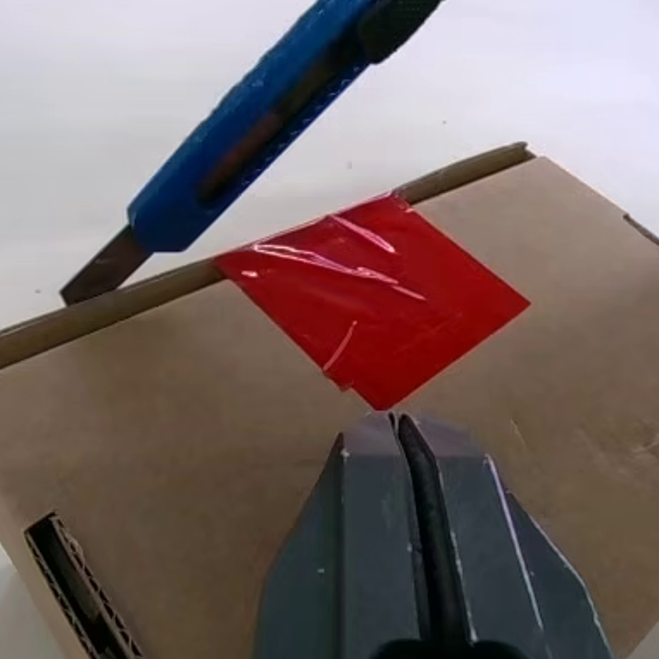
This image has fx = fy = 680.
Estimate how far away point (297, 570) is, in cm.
6.9
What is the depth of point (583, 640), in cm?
6.0
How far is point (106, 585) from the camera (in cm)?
8.8
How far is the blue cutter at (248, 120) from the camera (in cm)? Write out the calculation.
Real size ~ 1.3 cm
Endpoints: (225, 97), (280, 152)
Apparent size = sqrt((280 - 225)**2 + (152 - 97)**2) = 78 px
Depth = focal length * real size / apparent size = 680 * 1.3 / 78 = 11.3 cm
